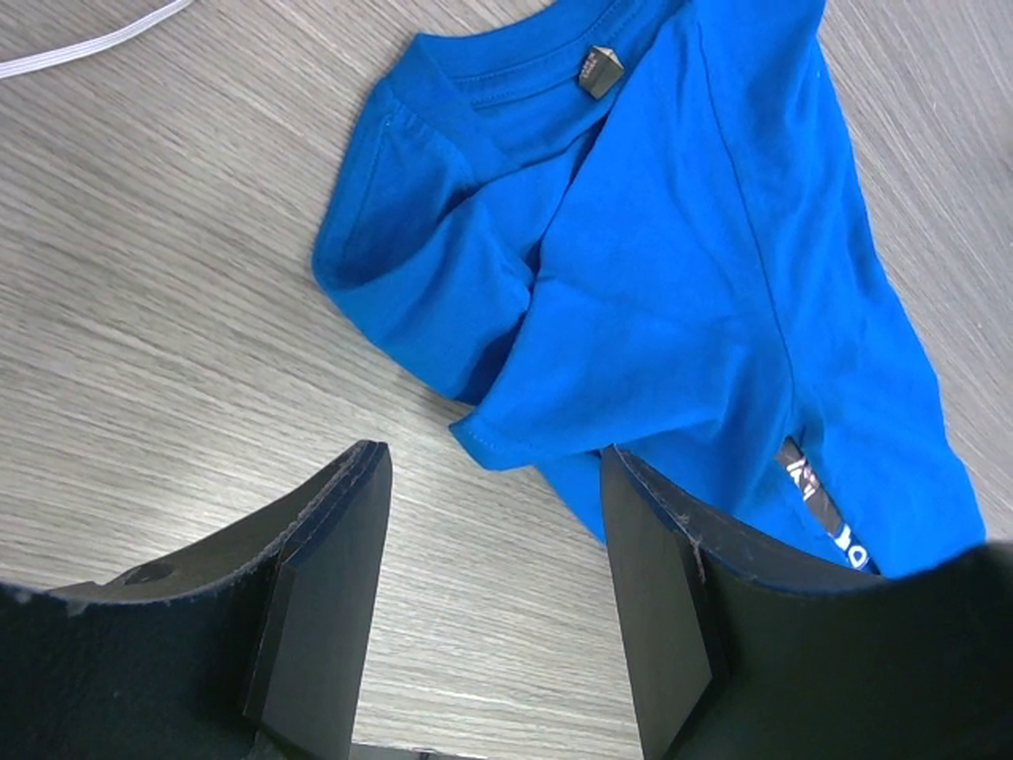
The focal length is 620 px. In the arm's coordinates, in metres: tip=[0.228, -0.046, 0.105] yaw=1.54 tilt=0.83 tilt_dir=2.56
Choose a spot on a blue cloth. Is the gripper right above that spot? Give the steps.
Blue cloth: pixel (641, 269)
Going straight down, the gripper lands at: (368, 389)
Error right in the picture ≈ 0.112 m
Error up in the picture ≈ 0.043 m
Picture right, in the arm's axes = (cos(yaw), sin(yaw)) = (cos(1.54), sin(1.54)) = (0.031, 1.000)
Picture up, in the arm's axes = (-sin(yaw), cos(yaw)) = (-1.000, 0.031)
Move = error right * picture right + error up * picture up = 0.112 * (0.031, 1.000) + 0.043 * (-1.000, 0.031) = (-0.040, 0.113) m
Target = tip + move = (0.228, -0.046) + (-0.040, 0.113) = (0.188, 0.067) m
Length of the move = sqrt((-0.040)^2 + 0.113^2) = 0.120 m
Lined up (within 0.02 m)? 0.120 >= 0.02, so no
